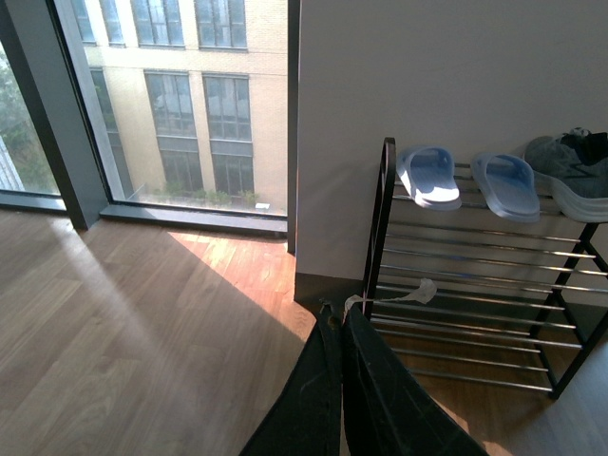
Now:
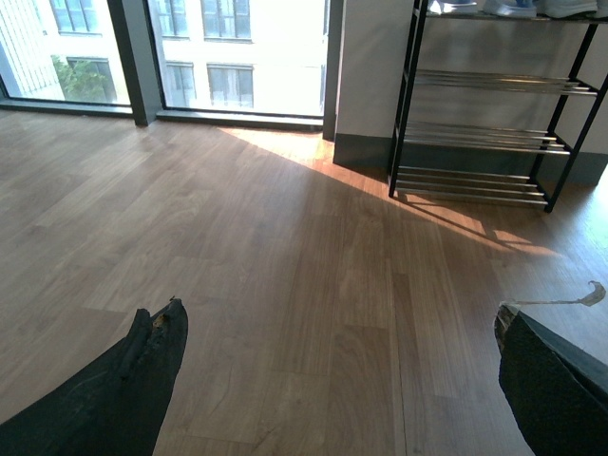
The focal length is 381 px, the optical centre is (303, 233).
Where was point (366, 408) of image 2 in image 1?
hidden
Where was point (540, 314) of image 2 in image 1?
hidden
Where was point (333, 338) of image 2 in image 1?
hidden
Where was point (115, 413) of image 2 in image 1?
on the gripper
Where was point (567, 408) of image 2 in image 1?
on the gripper
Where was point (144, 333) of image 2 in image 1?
on the gripper
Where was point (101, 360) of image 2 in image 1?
on the gripper
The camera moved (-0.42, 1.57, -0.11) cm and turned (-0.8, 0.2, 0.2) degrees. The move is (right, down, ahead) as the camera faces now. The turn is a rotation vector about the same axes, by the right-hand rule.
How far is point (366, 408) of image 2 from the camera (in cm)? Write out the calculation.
In image 1: hidden, so can't triangulate
Estimated depth ≈ 61.3 cm
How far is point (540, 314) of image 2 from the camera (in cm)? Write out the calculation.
In image 1: hidden, so can't triangulate
Estimated depth ≈ 77.9 cm
